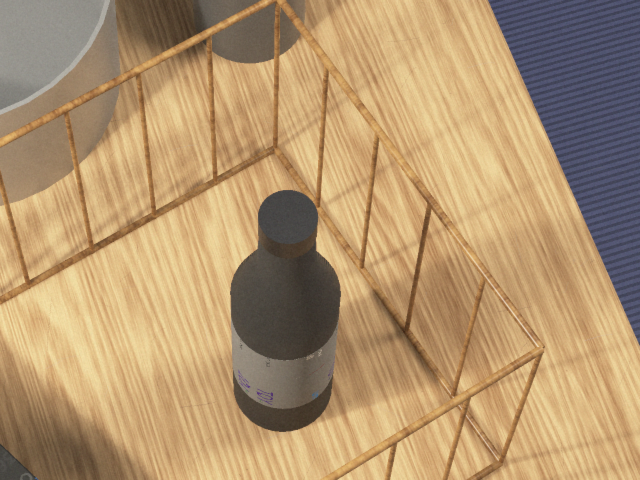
pixel (388,451) distance to camera: 1.120 meters
more distant of the bottle at (284,318) / pixel (225,205): Pixel (225,205)
pixel (601,76) camera depth: 2.278 meters
pixel (589,14) z distance from camera: 2.316 meters
pixel (424,353) observed depth: 1.142 meters
pixel (5,42) distance to camera: 1.230 meters
